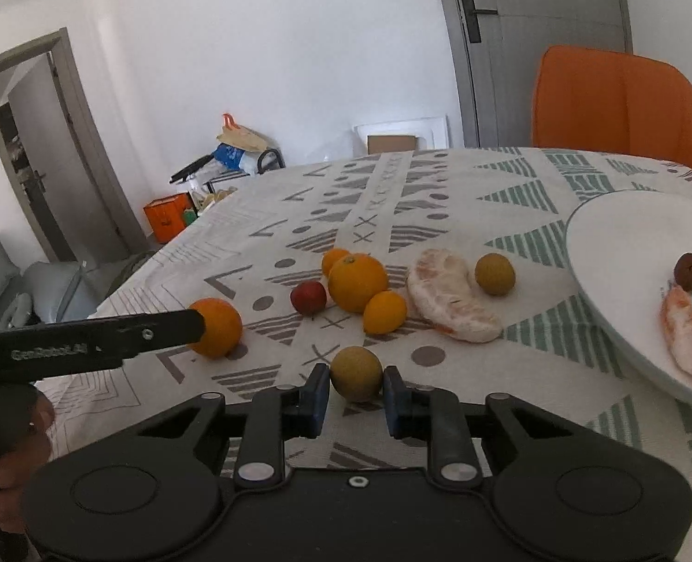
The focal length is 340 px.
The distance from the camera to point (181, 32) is 1.49 m.
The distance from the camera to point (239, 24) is 1.42 m.
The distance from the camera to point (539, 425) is 0.07 m.
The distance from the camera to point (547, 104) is 0.50 m.
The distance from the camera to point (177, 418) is 0.08 m.
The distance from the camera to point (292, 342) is 0.22 m.
